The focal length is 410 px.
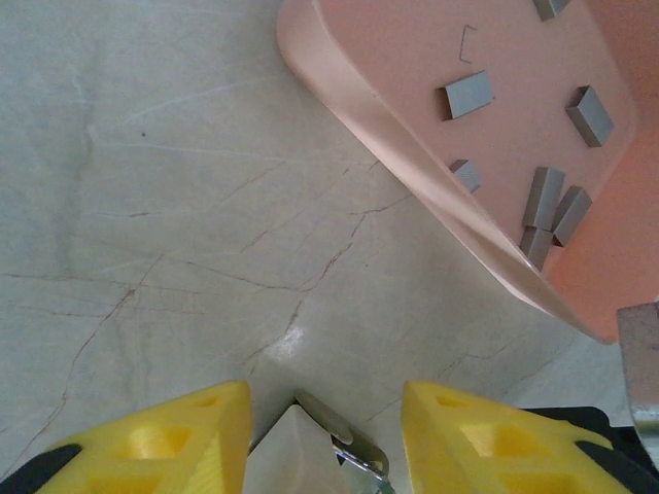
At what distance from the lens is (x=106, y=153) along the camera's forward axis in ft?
0.365

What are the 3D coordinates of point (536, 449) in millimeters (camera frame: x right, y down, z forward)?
(33, 31, 62)

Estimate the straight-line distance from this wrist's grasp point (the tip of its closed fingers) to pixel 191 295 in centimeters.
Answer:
5.9

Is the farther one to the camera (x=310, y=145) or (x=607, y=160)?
(x=607, y=160)

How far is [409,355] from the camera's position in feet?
0.558

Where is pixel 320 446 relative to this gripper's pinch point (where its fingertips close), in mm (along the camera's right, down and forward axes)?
(-2, 20, 20)

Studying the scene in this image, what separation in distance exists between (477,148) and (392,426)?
122 mm

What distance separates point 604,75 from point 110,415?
245 millimetres

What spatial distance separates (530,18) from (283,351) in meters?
0.165

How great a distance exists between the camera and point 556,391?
219 mm

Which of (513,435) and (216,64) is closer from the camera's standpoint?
(513,435)

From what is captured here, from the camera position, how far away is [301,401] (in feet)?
0.475

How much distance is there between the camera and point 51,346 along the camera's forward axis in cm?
11.4

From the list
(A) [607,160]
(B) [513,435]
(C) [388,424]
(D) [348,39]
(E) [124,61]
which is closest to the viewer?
(B) [513,435]

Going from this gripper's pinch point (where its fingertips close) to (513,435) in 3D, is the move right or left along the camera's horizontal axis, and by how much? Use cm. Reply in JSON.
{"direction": "right", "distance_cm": 3.2}

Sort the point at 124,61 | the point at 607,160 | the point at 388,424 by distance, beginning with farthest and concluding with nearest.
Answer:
the point at 607,160
the point at 388,424
the point at 124,61

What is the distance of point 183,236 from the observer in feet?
0.406

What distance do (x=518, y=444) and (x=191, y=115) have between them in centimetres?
11.4

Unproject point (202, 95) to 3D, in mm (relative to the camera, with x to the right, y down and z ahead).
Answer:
(-36, -45, 119)

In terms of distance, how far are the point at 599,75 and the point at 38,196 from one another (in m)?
0.227

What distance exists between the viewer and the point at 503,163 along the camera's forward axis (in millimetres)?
171

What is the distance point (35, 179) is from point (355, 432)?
0.136 m

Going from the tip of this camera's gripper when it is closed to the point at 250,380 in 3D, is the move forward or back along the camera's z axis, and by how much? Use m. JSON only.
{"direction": "forward", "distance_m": 0.049}

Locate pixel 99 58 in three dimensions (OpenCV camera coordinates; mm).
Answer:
(-60, -51, 106)

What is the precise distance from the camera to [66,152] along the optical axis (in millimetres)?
107

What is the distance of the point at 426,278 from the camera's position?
0.167 m
